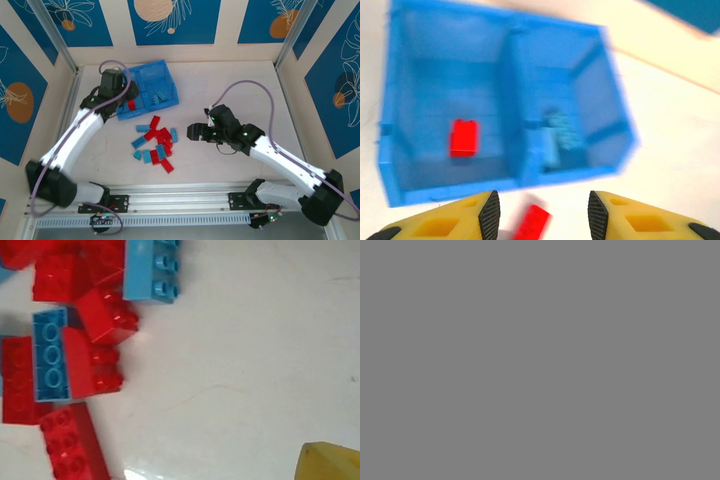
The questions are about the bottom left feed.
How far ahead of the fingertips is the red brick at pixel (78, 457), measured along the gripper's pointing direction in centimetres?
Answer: About 14.2cm.
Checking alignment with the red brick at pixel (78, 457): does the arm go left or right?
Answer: Left.
